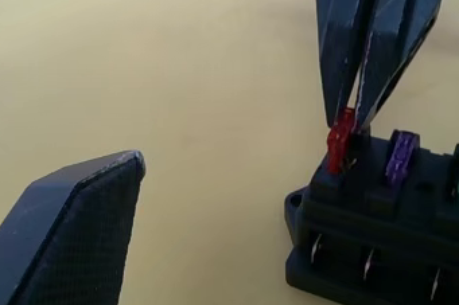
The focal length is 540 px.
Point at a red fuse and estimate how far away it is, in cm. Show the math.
Location: (343, 126)
Edges: (330, 172), (347, 107)
Apparent size = sqrt((347 - 330)^2 + (172 - 107)^2) = 67 px
True size: about 2.0 cm
Depth = focal length * true size / apparent size = 540 * 2.0 / 67 = 16.1 cm
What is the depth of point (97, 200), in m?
0.079
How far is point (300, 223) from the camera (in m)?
0.159
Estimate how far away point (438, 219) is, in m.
0.141
